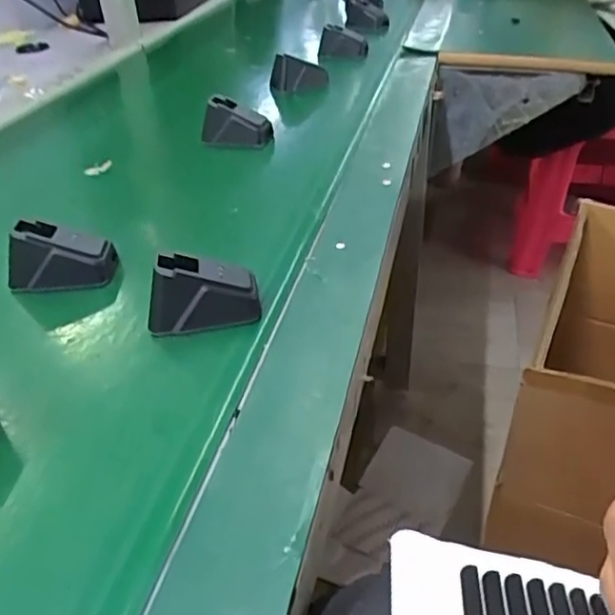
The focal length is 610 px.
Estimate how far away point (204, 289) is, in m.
0.357
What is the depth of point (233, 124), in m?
0.604
